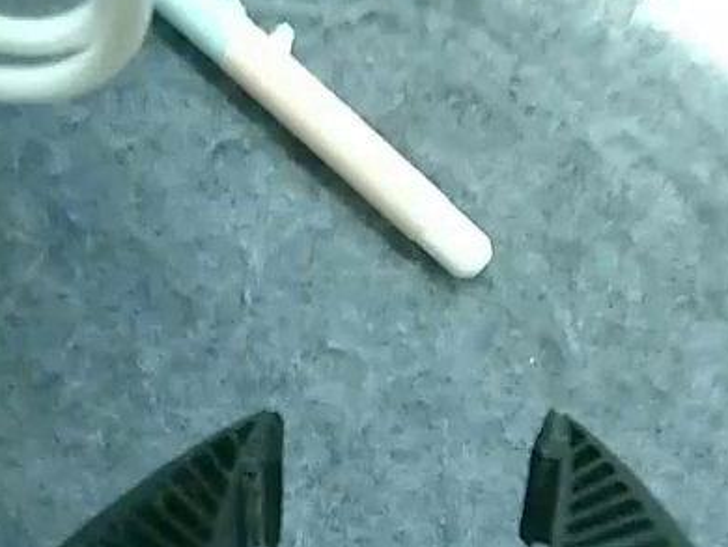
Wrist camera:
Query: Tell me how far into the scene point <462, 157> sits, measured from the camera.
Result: 19.1 cm
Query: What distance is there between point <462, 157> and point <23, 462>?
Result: 12.4 cm
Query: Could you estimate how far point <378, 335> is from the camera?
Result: 19.4 cm
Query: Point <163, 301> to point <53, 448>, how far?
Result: 4.3 cm
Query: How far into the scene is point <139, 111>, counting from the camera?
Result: 19.1 cm
